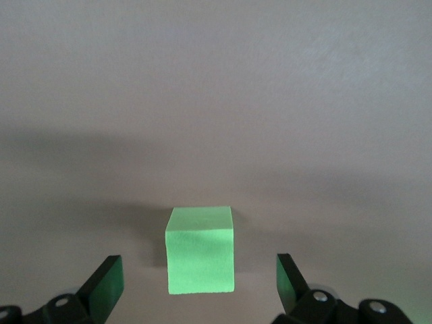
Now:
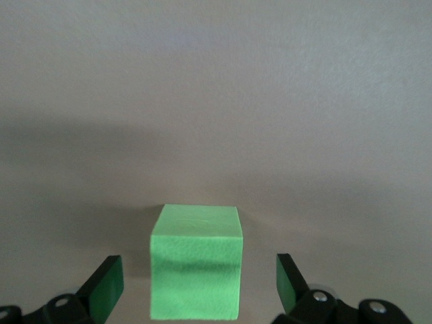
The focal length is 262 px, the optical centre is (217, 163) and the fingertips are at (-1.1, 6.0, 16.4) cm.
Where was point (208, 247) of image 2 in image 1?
[208, 238]
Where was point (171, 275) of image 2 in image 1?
[182, 260]
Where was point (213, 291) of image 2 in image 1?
[214, 270]
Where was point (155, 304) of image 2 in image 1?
[172, 283]
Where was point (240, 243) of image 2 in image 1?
[231, 233]
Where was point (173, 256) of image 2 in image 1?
[182, 246]
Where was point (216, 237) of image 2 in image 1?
[213, 230]
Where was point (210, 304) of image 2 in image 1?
[212, 280]
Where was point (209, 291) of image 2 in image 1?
[211, 271]
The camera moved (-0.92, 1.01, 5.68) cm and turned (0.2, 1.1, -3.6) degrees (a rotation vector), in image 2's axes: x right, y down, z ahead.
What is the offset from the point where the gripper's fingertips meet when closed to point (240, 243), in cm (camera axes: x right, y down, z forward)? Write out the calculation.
Same point in image 1: (231, 233)
Lens distortion: small
Corrected for the turn = (231, 233) rotated by (-0.2, -1.1, 3.6) degrees = (222, 235)
Disparity in x = 222 - 240 = -18 px
Pixels from centre = 222 - 217 = 5 px
Depth = (focal length * move right - pixels from centre * move ahead) / disparity = (262 * (-0.92) - 5 * 5.68) / (-18) = (-241.04 - 28.4) / (-18) = -269.44 / (-18) = 15.0 cm
Right of the camera = (x - centre x) * depth / focal length = (240 - 217) * 15.0 / 262 = 1.3 cm
Down from the camera = (y - centre y) * depth / focal length = (243 - 163) * 15.0 / 262 = 4.6 cm
Offset = (right, down, depth) - fingertips = (1.3, 4.6, 15.0) - (-1.1, 6.0, 16.4) = (2.4, -1.4, -1.4) cm
Between the fingers? maybe
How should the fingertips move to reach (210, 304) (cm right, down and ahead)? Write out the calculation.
Same point in image 1: (212, 280)
Lens distortion: small
Corrected for the turn = (212, 280) rotated by (-0.2, -1.1, 3.6) degrees = (200, 280)
Disparity in y = 280 - 304 = -24 px
Pixels from centre = 280 - 163 = 117 px
Depth = (focal length * move down - pixels from centre * move ahead) / disparity = (262 * 1.01 - 117 * 5.68) / (-24) = (264.62 - 664.56) / (-24) = -399.94 / (-24) = 16.7 cm
Right of the camera = (x - centre x) * depth / focal length = (210 - 217) * 16.7 / 262 = -0.4 cm
Down from the camera = (y - centre y) * depth / focal length = (304 - 163) * 16.7 / 262 = 9.0 cm
Offset = (right, down, depth) - fingertips = (-0.4, 9.0, 16.7) - (-1.1, 6.0, 16.4) = (0.7, 3.0, 0.3) cm
Between the fingers? no
